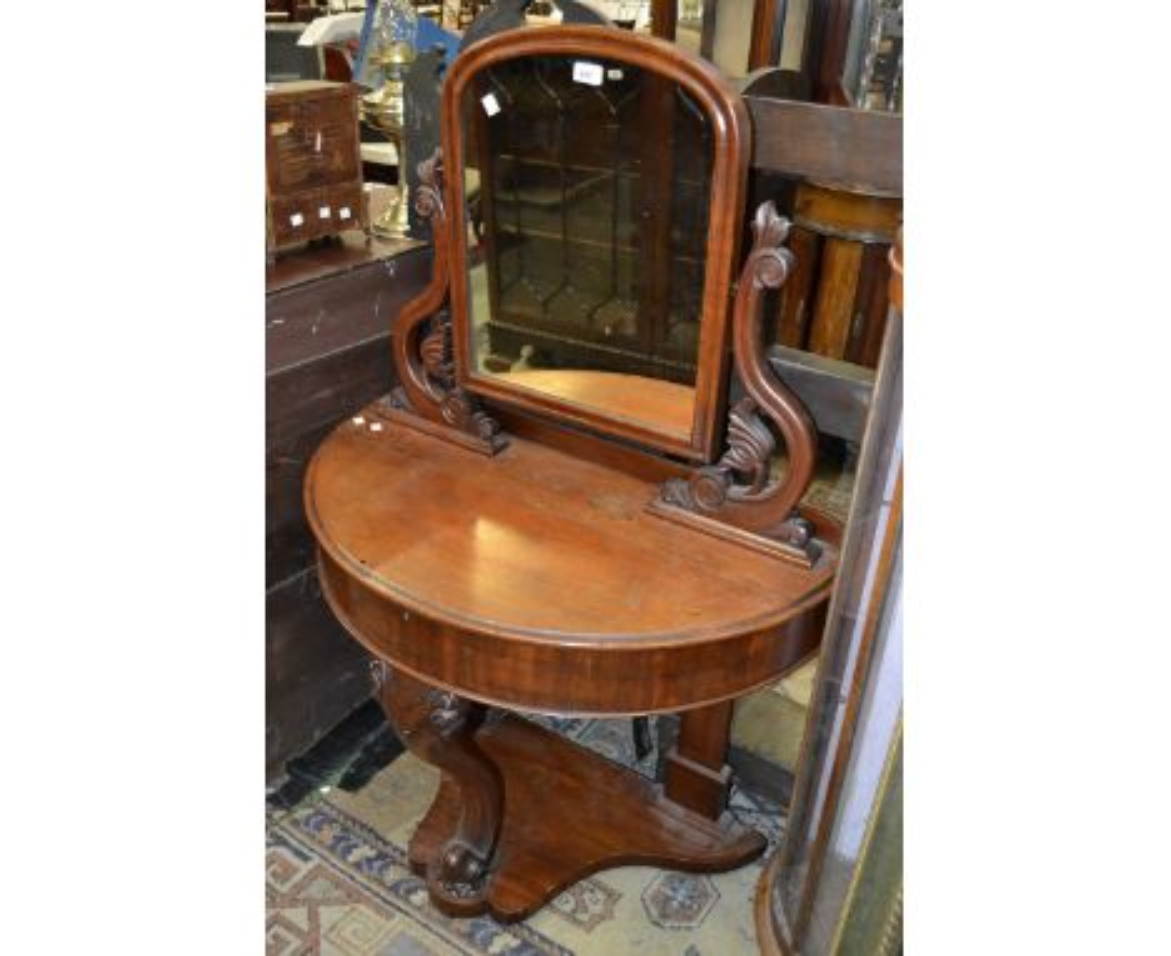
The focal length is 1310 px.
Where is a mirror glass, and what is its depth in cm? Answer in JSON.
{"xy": [586, 236], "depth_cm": 215.2}
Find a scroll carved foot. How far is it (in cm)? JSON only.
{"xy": [461, 764], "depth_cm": 239.0}
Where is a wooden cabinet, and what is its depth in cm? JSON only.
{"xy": [296, 419], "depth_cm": 248.9}
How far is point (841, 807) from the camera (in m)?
1.902
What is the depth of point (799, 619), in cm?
201.0
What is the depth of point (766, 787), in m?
2.847
